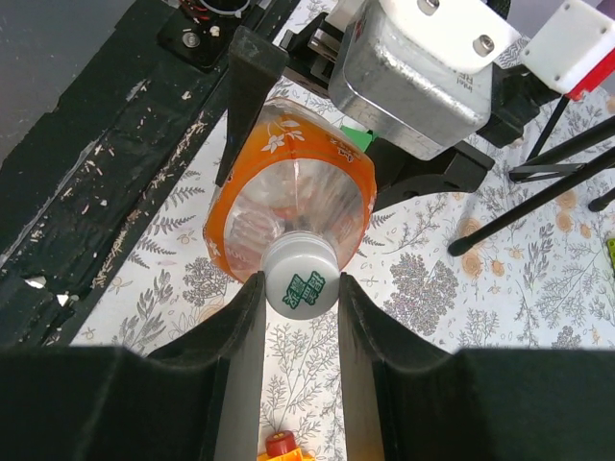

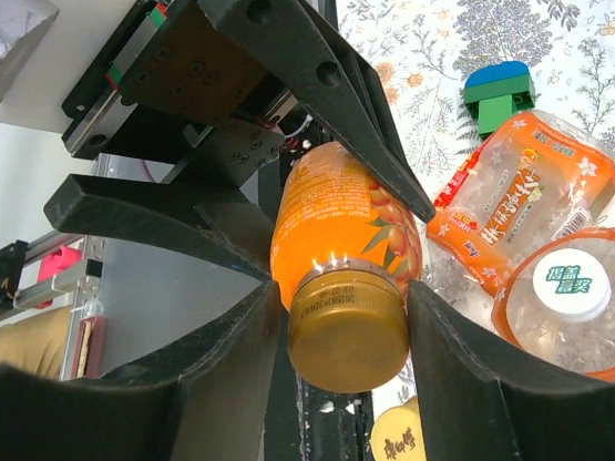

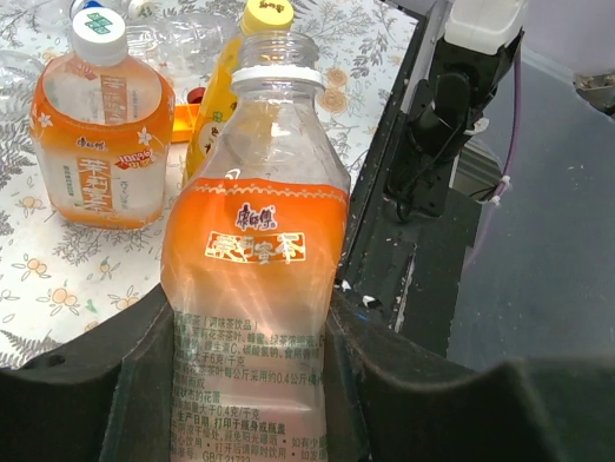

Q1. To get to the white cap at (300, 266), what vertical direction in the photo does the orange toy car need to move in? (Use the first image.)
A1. up

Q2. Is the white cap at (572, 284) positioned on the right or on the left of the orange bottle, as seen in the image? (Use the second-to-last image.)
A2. right

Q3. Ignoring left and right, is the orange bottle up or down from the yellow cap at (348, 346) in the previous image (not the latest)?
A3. up

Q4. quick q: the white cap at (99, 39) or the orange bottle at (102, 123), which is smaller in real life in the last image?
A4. the white cap

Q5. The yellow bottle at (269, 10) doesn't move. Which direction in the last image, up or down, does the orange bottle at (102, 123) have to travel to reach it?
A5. up

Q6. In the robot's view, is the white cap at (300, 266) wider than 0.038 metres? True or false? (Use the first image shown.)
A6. false

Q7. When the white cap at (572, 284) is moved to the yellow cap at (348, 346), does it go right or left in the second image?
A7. left

